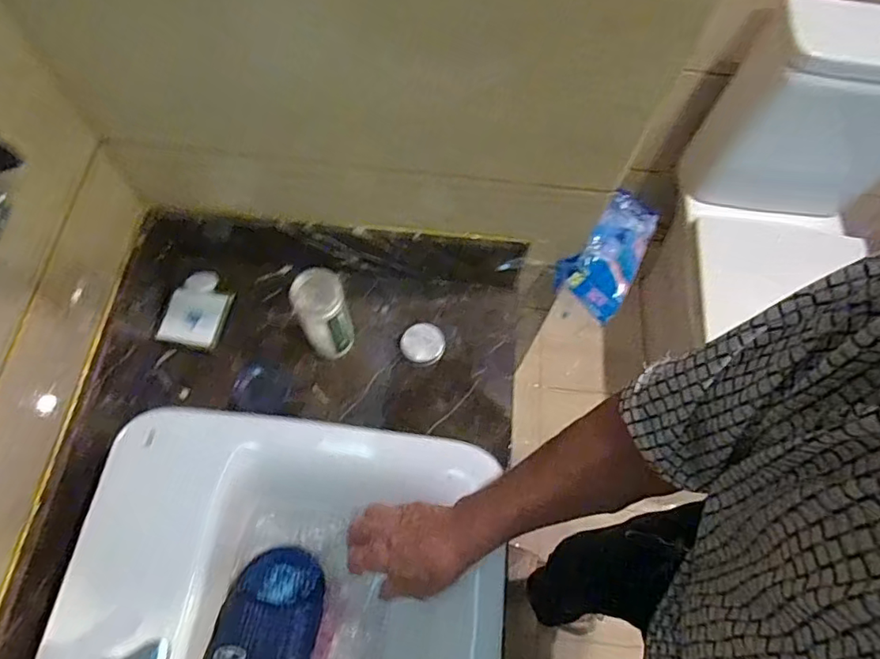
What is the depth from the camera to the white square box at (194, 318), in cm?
78.7
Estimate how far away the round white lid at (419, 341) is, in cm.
79.0
